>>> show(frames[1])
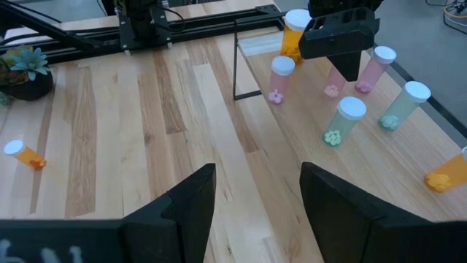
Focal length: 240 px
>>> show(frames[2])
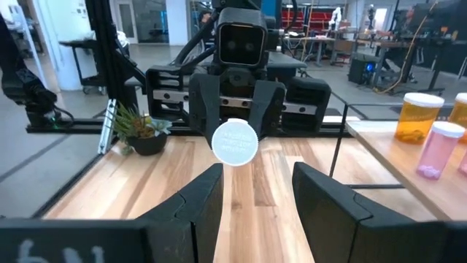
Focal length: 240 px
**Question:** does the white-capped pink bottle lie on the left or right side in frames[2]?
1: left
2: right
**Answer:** 2

